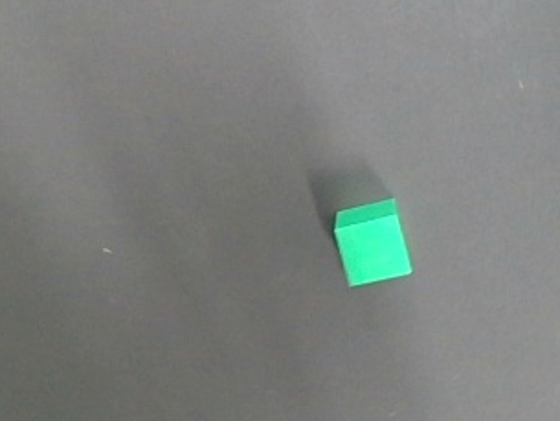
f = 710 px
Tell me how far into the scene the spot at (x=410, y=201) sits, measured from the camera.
42.2 centimeters.
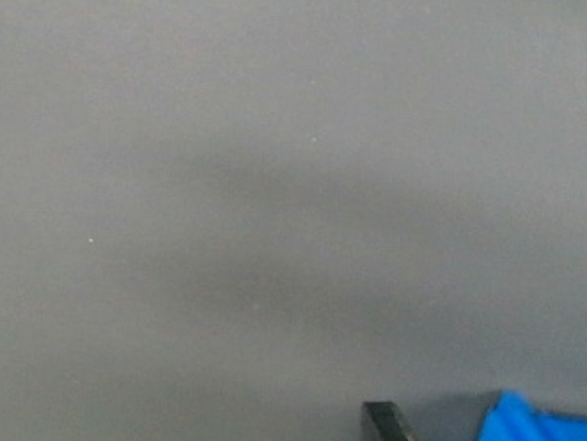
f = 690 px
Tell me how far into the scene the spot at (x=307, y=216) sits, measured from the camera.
60.2 centimeters.
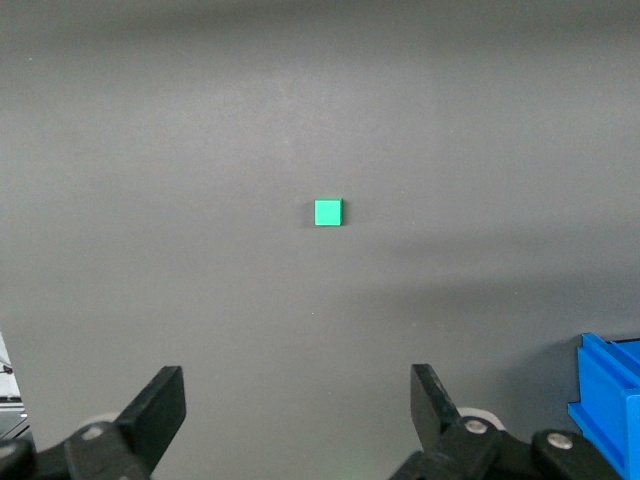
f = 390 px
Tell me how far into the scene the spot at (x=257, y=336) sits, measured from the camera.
63.6 centimeters.
